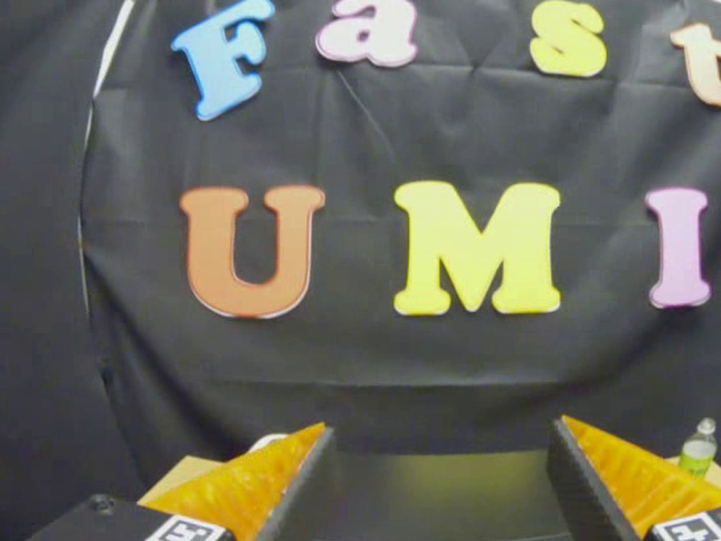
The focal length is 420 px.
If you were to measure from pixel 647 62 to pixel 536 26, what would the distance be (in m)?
0.31

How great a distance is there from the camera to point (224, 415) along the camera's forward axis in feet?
3.07

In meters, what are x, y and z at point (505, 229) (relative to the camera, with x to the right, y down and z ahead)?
(0.294, -0.096, 0.825)

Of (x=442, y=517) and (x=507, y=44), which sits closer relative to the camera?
(x=442, y=517)

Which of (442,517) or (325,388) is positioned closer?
(442,517)

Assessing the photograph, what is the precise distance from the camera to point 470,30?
0.81 metres

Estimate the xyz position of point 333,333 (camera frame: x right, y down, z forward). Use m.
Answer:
(-0.059, 0.151, 0.885)

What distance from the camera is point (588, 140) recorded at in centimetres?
79.7

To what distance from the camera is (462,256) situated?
2.755 ft

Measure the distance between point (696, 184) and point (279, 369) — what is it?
1087 mm

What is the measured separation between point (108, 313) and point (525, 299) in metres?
1.03

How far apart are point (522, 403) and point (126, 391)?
39.72 inches

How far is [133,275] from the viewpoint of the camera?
0.95m

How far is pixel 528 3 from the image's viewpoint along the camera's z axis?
783 mm

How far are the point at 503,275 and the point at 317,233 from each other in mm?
396

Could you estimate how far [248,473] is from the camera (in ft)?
0.38

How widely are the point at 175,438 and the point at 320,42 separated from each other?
117.8cm

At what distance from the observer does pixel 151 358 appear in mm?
957

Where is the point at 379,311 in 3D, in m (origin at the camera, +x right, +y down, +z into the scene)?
(0.038, 0.096, 0.870)

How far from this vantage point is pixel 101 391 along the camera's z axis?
97.9 centimetres

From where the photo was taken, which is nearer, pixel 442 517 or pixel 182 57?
pixel 442 517
